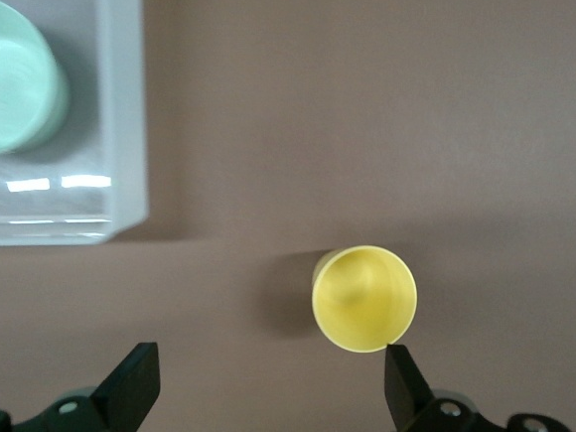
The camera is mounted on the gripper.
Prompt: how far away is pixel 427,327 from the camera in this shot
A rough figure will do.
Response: 360 millimetres

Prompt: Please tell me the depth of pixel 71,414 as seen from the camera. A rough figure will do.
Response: 102 millimetres

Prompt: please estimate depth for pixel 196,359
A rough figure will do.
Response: 349 millimetres

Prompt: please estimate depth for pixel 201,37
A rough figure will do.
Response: 342 millimetres

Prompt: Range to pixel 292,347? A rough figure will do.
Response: 354 millimetres

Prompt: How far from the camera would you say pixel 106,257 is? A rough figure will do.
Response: 343 millimetres

